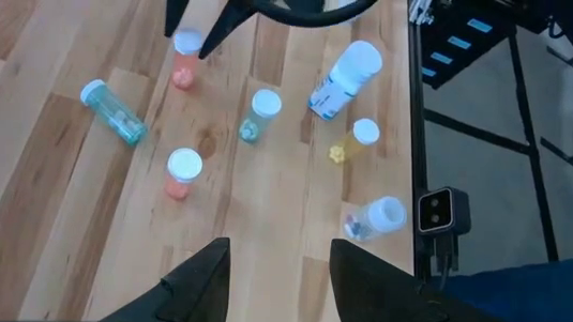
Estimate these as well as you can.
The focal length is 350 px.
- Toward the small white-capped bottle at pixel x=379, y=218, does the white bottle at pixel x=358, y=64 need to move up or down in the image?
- Down
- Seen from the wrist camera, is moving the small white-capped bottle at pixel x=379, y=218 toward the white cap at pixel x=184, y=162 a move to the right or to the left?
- Left
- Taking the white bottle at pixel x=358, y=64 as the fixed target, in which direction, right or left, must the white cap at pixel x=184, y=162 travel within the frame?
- Right
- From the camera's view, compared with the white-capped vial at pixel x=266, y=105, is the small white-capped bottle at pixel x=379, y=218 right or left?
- Right
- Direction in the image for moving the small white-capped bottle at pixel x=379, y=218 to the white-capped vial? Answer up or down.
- Up
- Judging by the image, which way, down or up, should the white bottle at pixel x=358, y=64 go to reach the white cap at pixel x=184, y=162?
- Down
